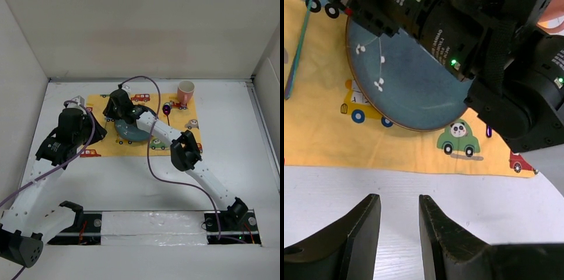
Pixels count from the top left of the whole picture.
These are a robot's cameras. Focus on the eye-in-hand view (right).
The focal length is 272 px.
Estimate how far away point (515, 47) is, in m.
0.187
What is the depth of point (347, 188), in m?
0.358
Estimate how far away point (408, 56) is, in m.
0.384
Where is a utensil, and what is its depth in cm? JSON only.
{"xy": [298, 52], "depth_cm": 31.9}
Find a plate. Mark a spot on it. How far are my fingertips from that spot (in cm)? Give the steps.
Where the fingertips would meet: at (397, 199), depth ≈ 14.9 cm
Plate: at (406, 90), depth ≈ 38.2 cm
Ahead = object depth - fingertip depth = 38.2 - 14.9 = 23.3 cm
Right of the fingertips ≈ 0.3 cm
Down from the fingertips ≈ -12.9 cm
Distance = sqrt(ahead^2 + right^2 + down^2) = sqrt(23.3^2 + 0.3^2 + (-12.9)^2) = 26.6 cm
